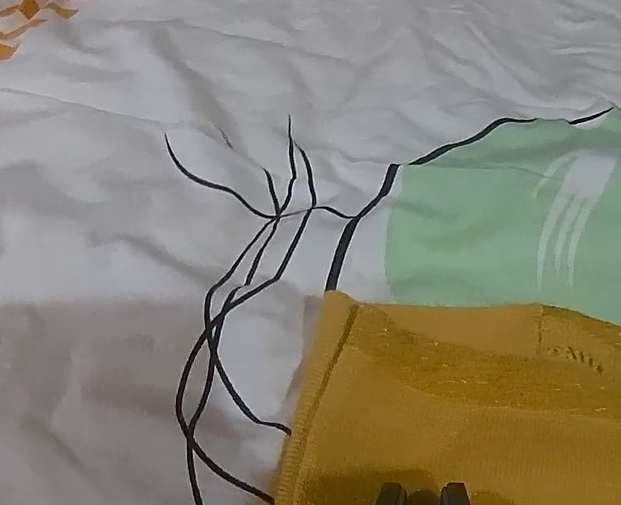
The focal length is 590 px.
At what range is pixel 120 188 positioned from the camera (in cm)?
24.9

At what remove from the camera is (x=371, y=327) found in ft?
0.619

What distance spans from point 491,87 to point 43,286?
0.789ft

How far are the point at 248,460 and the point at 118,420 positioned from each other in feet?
0.147

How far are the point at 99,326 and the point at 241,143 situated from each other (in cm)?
11.2

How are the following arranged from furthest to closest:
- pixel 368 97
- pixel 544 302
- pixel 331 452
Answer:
pixel 368 97, pixel 544 302, pixel 331 452

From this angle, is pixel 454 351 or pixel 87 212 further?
pixel 87 212

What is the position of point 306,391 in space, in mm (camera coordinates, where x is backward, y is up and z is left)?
(-176, -42, 2)

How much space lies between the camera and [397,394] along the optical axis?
17.4 cm

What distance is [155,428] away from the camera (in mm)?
174

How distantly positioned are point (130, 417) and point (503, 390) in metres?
0.119

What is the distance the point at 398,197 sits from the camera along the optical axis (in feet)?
0.808

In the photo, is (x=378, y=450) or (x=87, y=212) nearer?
(x=378, y=450)

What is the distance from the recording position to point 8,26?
367 mm

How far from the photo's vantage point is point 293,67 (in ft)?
1.031

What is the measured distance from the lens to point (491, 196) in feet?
0.786

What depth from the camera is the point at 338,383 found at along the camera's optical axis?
0.577 ft

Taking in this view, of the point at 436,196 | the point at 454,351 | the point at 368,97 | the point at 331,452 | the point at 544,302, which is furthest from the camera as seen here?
the point at 368,97

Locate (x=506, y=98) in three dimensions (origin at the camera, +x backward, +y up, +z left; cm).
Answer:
(-29.6, 8.6, -10.0)

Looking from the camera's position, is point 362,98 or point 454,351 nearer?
point 454,351

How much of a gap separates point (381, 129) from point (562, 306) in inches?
4.73

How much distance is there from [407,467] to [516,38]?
0.955 ft

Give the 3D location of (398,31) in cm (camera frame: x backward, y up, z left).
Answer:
(-33.7, 13.5, -4.7)
